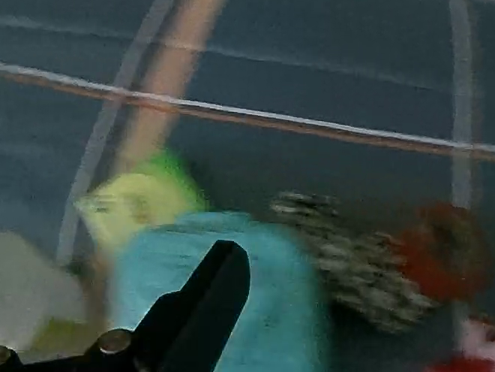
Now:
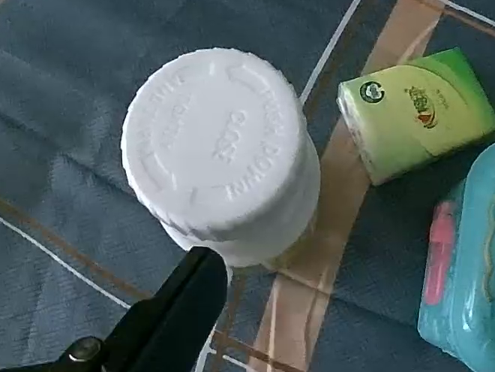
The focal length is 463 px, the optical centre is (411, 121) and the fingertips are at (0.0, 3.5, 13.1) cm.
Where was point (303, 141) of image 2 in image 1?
out of view
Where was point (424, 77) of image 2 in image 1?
[139, 182]
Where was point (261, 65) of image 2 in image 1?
out of view
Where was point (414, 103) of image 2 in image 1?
[130, 207]
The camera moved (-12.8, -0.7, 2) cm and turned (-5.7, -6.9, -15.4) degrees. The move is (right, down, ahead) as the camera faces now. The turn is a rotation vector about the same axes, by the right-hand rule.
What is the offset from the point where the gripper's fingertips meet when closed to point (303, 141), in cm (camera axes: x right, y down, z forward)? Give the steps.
Same point in image 1: out of view, so can't triangulate
Estimated depth: about 11.4 cm
Right of the camera = (x - centre x) * depth / focal length = (303 - 411) * 11.4 / 463 = -2.7 cm
Down from the camera = (y - centre y) * depth / focal length = (141 - 121) * 11.4 / 463 = 0.5 cm
From the fingertips = (right, down, depth) - fingertips = (-2.7, 0.5, 11.4) - (0.0, 3.5, 13.1) = (-2.7, -3.0, -1.7) cm
Is that point where the fingertips would close? no
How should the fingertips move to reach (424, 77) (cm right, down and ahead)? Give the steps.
Same point in image 1: (139, 182)
Lens distortion: too large to triangulate
Estimated depth: about 21.4 cm
Right of the camera = (x - centre x) * depth / focal length = (424 - 411) * 21.4 / 463 = 0.6 cm
Down from the camera = (y - centre y) * depth / focal length = (77 - 121) * 21.4 / 463 = -2.0 cm
From the fingertips = (right, down, depth) - fingertips = (0.6, -2.0, 21.4) - (0.0, 3.5, 13.1) = (0.6, -5.5, 8.3) cm
Is that point where the fingertips would close? no
